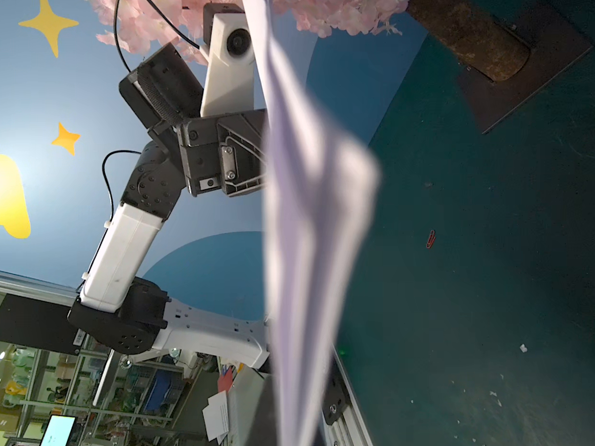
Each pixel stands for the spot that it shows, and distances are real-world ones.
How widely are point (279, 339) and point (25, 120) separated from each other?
2.629 feet

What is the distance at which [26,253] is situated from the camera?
752 millimetres

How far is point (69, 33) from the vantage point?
578 mm

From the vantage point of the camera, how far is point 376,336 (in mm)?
582

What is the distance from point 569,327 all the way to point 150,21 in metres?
0.517

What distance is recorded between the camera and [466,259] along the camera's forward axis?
0.471 meters

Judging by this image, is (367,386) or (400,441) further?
(367,386)

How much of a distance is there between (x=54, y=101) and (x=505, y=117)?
32.09 inches

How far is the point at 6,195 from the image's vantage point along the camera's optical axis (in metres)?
0.681

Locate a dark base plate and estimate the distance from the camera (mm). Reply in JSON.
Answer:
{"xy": [540, 59], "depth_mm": 453}

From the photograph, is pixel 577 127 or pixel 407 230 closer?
pixel 577 127

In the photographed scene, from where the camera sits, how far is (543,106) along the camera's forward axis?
1.432ft

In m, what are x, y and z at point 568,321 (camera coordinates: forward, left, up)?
(0.350, -0.275, -0.093)

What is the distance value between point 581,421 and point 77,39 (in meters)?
0.893

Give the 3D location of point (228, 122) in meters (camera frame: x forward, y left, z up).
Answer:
(0.266, 0.059, 0.080)

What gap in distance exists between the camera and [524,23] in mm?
491

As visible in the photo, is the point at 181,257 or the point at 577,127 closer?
the point at 577,127

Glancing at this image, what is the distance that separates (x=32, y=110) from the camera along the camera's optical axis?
2.034 feet
